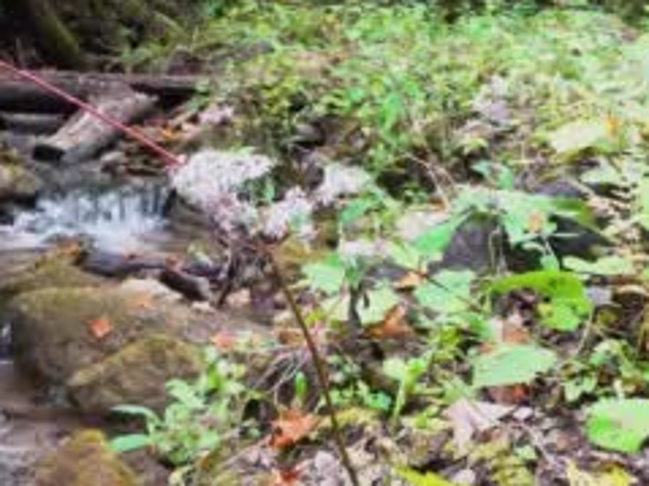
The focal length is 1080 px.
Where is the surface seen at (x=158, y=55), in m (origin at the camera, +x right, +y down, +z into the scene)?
(-1.83, -2.06, 11.89)

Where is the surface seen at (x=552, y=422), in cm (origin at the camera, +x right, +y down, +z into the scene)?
(58, 46, 286)

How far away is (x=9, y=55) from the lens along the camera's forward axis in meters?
11.7

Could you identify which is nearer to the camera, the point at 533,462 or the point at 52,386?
the point at 533,462

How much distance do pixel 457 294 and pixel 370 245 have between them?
0.80ft

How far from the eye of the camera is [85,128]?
10117 millimetres

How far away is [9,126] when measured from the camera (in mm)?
10723

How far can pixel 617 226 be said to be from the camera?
315 centimetres

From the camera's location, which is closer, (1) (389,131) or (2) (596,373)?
(2) (596,373)

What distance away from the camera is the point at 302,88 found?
25.6 ft

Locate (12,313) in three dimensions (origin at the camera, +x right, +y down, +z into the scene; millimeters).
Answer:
(-1821, 408, 6142)

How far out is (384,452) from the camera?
2917 millimetres

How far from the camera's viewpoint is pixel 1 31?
39.2 ft

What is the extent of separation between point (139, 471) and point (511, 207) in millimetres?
2272

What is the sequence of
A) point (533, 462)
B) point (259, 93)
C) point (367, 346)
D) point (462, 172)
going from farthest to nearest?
point (259, 93) > point (462, 172) > point (367, 346) > point (533, 462)

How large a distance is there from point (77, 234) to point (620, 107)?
509 centimetres

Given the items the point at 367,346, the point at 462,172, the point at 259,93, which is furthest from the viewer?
the point at 259,93

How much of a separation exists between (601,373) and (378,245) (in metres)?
0.69

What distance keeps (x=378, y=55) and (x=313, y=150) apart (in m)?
0.94

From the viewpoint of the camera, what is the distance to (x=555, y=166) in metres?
4.29

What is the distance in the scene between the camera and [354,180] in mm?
1992

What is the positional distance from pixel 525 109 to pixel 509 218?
2911 millimetres

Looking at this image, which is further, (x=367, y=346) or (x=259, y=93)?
(x=259, y=93)
